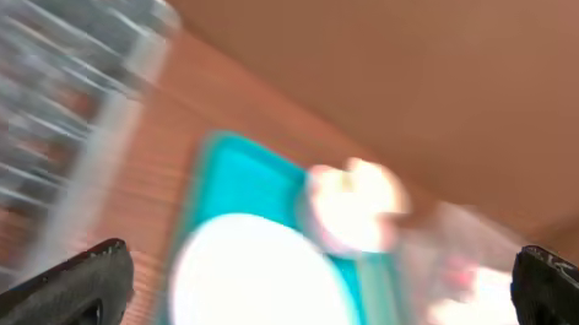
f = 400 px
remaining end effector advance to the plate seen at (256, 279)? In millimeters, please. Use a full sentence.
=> Ignoring sideways offset, the plate seen at (256, 279) is ahead of the fingertips along the approach axis by 213 mm.
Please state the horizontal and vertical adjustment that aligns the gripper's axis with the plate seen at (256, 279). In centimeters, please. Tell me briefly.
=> Move 6.6 cm to the left and 24.2 cm down.
